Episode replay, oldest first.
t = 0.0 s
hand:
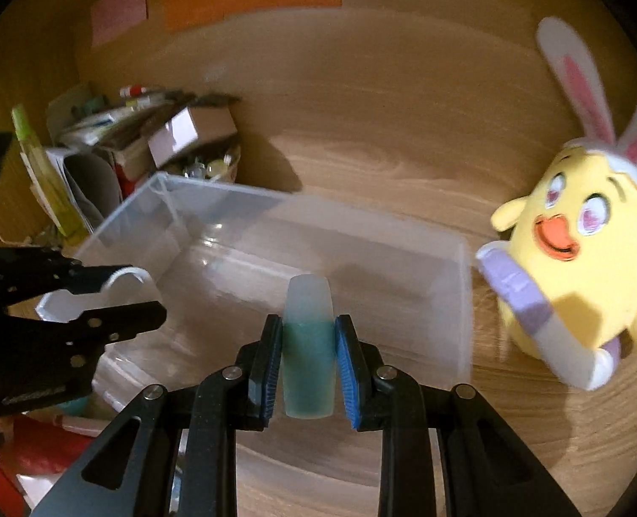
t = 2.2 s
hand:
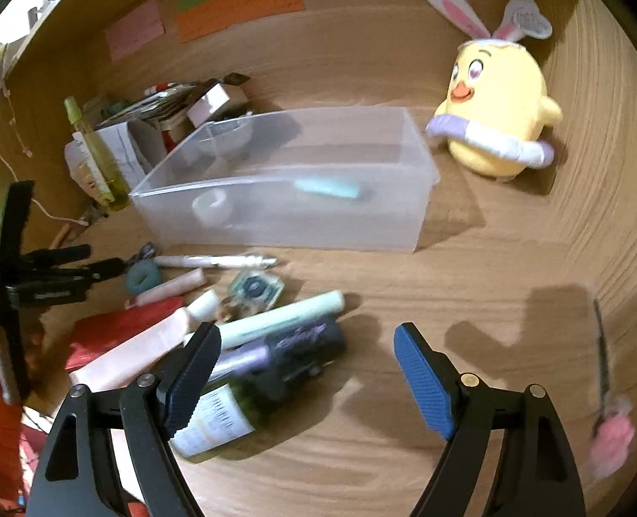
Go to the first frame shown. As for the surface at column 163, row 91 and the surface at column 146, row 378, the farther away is the surface at column 163, row 91.
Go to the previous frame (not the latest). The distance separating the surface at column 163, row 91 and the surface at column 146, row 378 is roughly 316 millimeters.
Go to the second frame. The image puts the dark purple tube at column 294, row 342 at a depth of 141 millimeters.
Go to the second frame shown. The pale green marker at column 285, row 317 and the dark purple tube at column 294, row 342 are 24 millimeters apart.
